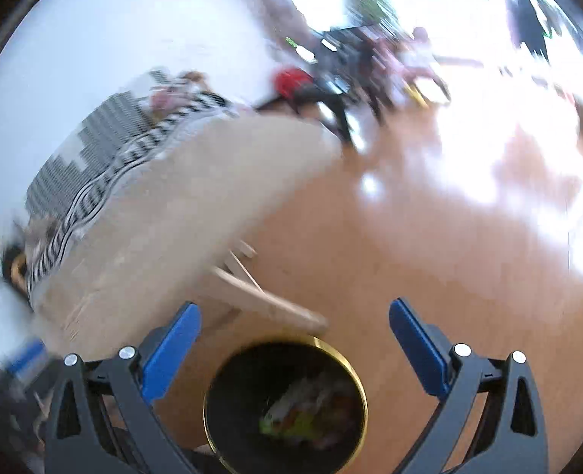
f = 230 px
> Check which of the spot at <117, 246> and the wooden floor near <427, 255> is farther from the camera.
The wooden floor near <427, 255> is deeper.
> What's the depth to the spot at <213, 101> in inches? No need to be exact.
Its depth is about 42 in.
> Distance, the spot at <213, 101> to the wooden floor near <427, 255> in inches? No need to be exact.
approx 49 in
> Does the camera see the collected trash near <302, 411> at a greater distance than the spot at <421, 92>?
nope
> Need the closer of the spot at <279, 162> and the spot at <161, 119> to the camera.
The spot at <279, 162>, I think.
> Estimate the camera's range to the spot at <297, 89>. Measure in inches. No need to be exact.
Somewhere near 47 in.
> Find the distance between the spot at <427, 86> and the camera. Measure in inches. No need to be exact.
Approximately 51 in.
> Tell me the distance between the collected trash near <302, 411> and the spot at <421, 92>. Measure in inches. No need to be exact.
About 77 in, straight-line.
